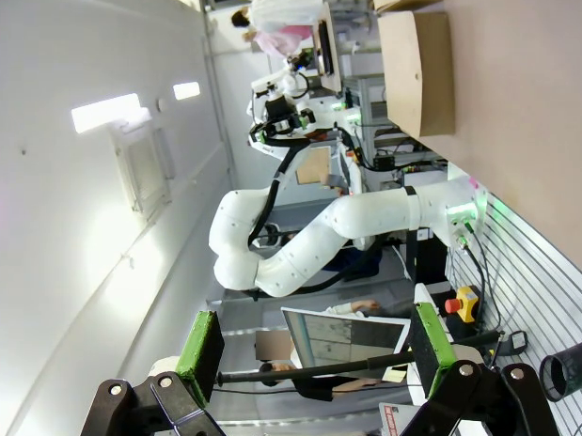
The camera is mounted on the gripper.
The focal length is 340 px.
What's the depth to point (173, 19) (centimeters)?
The depth is 365.0 cm.

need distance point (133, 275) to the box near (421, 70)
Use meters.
About 2.683 m, straight-line.

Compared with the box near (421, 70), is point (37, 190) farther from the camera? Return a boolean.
True

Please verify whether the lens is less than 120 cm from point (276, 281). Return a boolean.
True

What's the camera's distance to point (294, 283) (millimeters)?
About 878 mm from the camera.

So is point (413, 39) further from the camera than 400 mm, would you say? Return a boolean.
True

